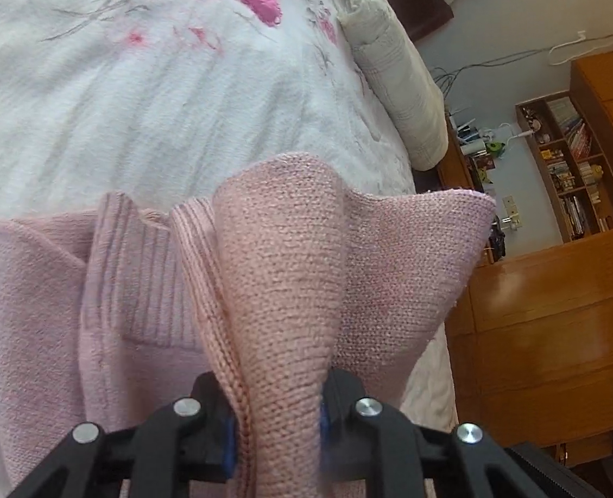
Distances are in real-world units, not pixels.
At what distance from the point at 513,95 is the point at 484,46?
0.62 m

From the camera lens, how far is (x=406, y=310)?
0.375ft

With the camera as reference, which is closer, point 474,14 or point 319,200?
point 319,200

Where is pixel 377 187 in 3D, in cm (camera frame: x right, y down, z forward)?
(12.9, -11.1, 58.5)

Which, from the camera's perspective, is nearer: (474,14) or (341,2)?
(341,2)

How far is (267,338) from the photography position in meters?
0.09

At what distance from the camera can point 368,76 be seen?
32.34 inches

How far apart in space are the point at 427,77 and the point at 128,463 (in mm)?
1297

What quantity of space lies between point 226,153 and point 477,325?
1.94 metres

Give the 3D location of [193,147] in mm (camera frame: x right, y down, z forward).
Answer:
(-85, -79, 235)

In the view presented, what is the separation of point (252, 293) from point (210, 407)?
0.03 meters

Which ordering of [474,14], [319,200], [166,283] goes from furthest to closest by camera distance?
1. [474,14]
2. [166,283]
3. [319,200]

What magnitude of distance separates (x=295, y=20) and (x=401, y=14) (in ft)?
4.41

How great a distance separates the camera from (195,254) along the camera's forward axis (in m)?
0.11

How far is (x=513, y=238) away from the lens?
2232 mm

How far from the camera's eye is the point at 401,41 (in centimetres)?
74.3

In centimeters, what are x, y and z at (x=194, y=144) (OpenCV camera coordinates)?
(-8.4, -8.1, 23.7)

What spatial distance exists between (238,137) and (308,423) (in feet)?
0.82

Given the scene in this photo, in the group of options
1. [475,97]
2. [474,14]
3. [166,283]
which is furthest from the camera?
[475,97]

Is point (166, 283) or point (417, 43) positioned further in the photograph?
point (417, 43)

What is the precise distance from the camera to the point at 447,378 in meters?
0.77

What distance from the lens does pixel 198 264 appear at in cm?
10.8

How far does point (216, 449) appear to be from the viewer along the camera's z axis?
6.6 cm
